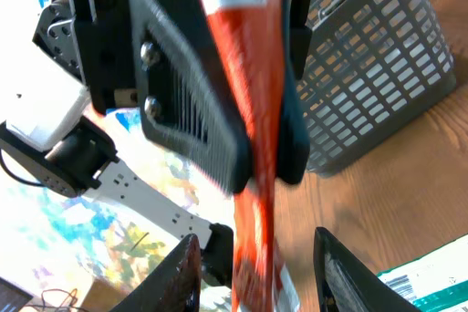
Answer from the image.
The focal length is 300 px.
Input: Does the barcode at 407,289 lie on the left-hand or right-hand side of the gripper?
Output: right
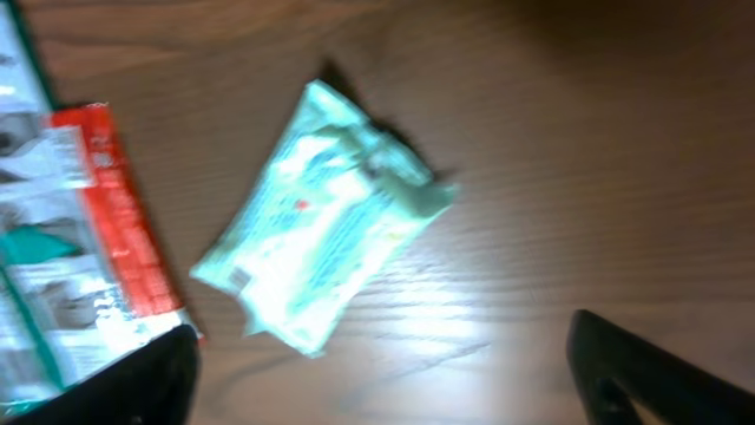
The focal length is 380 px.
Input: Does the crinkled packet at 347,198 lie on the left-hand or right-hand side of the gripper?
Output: left
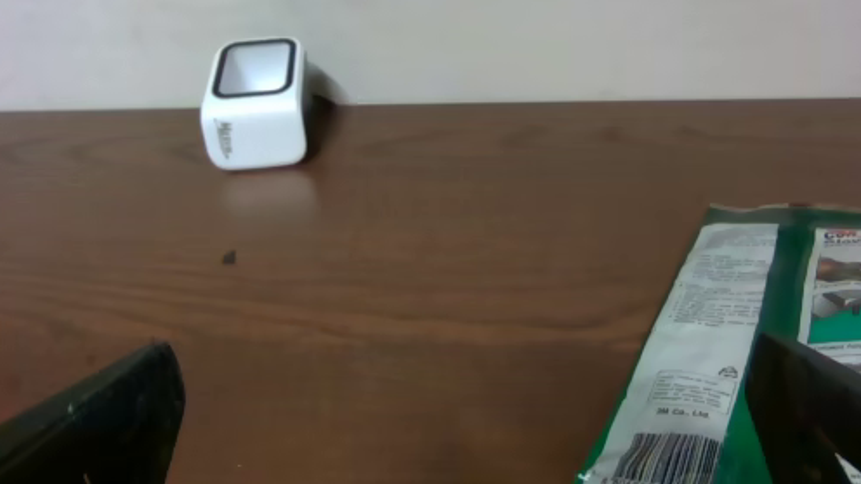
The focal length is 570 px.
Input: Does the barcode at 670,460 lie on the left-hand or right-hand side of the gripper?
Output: right
